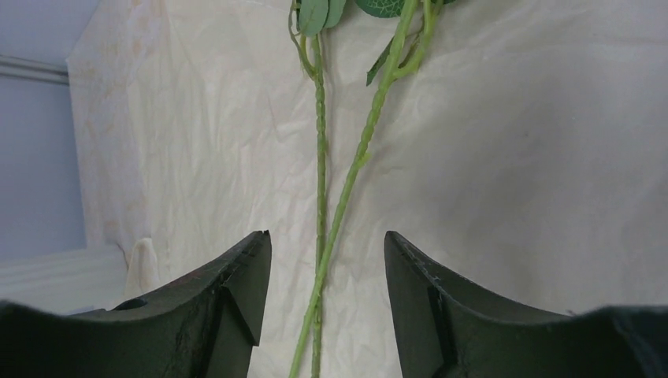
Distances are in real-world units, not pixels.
How far would I have to move to get from point 405,326 to point 238,125 in a straight line? 0.221 metres
Which is the closer of the two, point 101,302 or point 238,125? point 238,125
For point 506,176 and point 405,326, which is farther from the camera? point 506,176
What's the camera's distance to point 17,31? 0.545 metres
